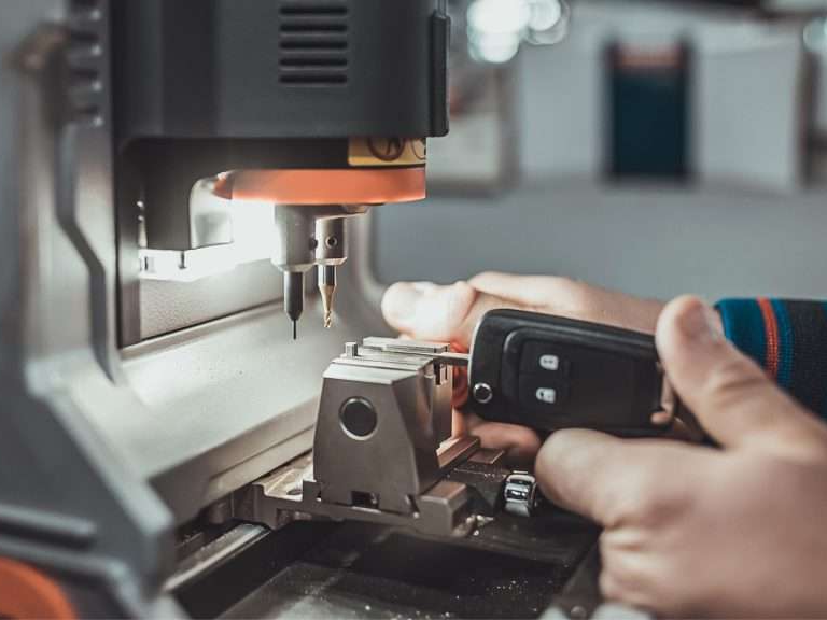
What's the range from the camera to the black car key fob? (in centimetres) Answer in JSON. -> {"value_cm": 54.5}
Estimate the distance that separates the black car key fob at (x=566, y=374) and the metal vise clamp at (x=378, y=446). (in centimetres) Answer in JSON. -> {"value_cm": 6.6}
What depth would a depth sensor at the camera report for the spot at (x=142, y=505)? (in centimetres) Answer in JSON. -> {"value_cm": 48.6}
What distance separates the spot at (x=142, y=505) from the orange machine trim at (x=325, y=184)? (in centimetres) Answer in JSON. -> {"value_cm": 12.2}
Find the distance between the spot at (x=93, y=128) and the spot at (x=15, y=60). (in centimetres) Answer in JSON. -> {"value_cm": 3.2}
